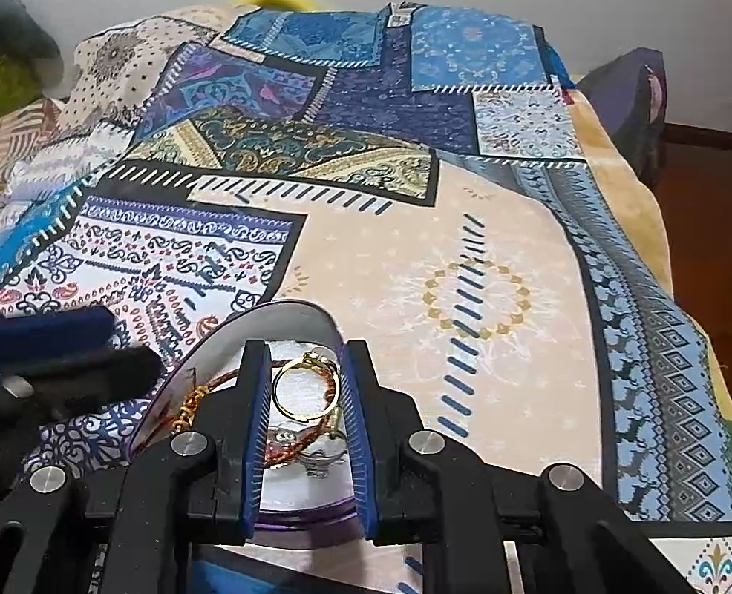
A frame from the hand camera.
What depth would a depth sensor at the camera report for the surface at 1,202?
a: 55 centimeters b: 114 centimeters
a
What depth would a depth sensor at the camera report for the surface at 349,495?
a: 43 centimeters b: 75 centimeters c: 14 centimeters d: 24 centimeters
c
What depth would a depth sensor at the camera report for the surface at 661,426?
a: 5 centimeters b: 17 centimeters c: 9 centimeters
b
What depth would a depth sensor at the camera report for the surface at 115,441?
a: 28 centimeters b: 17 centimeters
b
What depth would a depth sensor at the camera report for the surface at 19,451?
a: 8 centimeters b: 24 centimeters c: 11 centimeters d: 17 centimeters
a
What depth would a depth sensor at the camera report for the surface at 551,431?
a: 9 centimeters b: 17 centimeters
b
